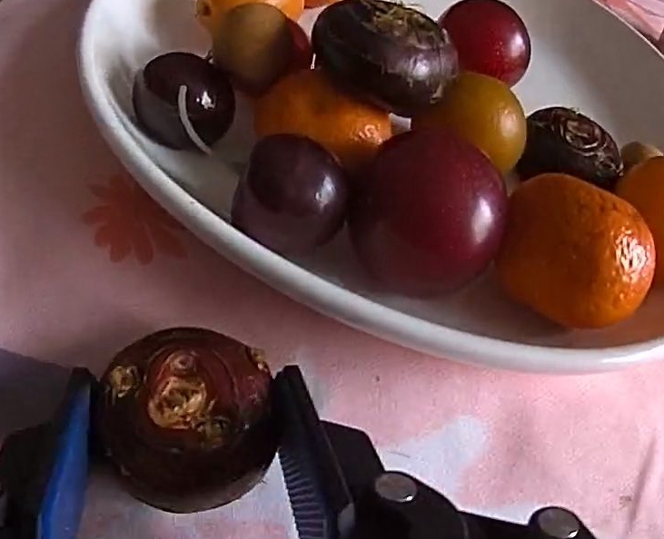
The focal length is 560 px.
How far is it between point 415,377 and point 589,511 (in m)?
0.06

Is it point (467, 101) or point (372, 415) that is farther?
point (467, 101)

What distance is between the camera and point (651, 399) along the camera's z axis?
149 mm

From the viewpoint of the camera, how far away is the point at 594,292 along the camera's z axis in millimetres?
122

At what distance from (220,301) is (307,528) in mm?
67

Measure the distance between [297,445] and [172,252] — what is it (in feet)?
0.22

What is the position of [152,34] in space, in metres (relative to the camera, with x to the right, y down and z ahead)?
(-0.063, -0.087, 0.185)

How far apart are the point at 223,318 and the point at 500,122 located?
0.309 ft

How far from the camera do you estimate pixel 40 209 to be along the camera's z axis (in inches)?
5.66

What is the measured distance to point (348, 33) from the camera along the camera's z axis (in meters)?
0.13

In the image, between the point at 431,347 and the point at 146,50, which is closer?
the point at 431,347

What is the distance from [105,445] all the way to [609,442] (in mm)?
130

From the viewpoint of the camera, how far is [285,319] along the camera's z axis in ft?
0.46

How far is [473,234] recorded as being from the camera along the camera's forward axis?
122 millimetres

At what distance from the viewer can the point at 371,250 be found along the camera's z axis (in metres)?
0.13

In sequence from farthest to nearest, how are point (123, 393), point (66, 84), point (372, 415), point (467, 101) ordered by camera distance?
point (66, 84) > point (467, 101) > point (372, 415) > point (123, 393)

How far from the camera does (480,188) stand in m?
0.12

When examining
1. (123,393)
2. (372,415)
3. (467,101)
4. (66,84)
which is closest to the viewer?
(123,393)

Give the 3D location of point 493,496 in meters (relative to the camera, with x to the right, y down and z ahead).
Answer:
(0.042, 0.054, 0.125)

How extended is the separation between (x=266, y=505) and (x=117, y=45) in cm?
14.5

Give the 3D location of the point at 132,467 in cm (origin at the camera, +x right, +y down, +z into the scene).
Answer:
(-3.7, 3.9, 9.9)

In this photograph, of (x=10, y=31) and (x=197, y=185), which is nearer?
(x=197, y=185)

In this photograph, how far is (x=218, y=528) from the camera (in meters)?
0.11
